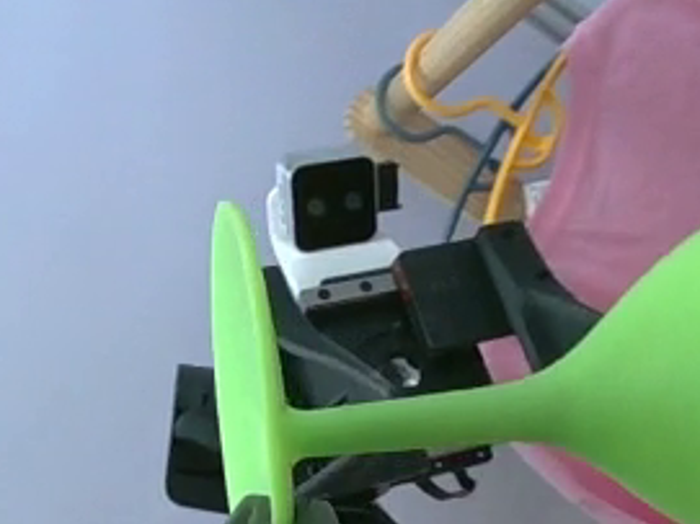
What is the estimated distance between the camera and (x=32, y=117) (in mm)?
889

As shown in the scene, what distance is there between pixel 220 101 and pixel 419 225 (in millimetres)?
212

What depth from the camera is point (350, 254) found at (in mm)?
476

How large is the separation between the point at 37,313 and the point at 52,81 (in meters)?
0.207

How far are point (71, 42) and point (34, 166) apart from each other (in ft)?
0.386

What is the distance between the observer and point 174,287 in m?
0.886

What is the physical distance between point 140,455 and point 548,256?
0.398 metres

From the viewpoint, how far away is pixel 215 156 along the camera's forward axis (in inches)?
36.25

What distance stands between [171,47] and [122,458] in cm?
37.1

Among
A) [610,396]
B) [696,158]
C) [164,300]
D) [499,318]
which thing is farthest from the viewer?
[164,300]

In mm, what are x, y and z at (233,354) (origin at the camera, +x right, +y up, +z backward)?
(-19, -15, -165)

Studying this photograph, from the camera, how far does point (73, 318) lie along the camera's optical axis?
0.859 meters

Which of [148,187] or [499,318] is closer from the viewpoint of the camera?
[499,318]

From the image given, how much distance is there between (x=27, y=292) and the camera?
85.5 cm

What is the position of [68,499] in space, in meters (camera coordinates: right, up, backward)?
(-0.237, -0.199, -0.823)

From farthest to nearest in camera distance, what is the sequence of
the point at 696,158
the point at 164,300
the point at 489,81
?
the point at 489,81 > the point at 164,300 > the point at 696,158

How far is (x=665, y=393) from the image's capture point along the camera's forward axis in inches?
5.65

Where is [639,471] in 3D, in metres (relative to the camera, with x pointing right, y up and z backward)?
(0.043, -0.031, -0.148)

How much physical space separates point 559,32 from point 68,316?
1.652 feet

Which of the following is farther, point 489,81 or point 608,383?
point 489,81

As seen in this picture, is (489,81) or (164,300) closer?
(164,300)

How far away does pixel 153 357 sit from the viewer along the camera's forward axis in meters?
0.868

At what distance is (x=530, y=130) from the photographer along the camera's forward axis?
2.240 ft
